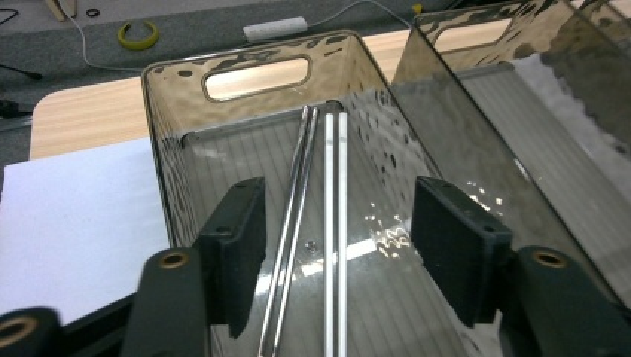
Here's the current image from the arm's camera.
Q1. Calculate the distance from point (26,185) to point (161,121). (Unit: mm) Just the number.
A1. 130

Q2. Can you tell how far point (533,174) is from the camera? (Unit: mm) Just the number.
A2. 283

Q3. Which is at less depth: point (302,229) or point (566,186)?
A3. point (302,229)

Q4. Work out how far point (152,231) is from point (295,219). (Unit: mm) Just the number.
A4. 105

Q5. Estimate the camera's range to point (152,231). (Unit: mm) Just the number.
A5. 236

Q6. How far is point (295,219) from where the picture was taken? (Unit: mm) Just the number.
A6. 245

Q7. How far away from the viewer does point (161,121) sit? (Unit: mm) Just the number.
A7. 215

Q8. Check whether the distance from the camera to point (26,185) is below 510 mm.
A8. yes

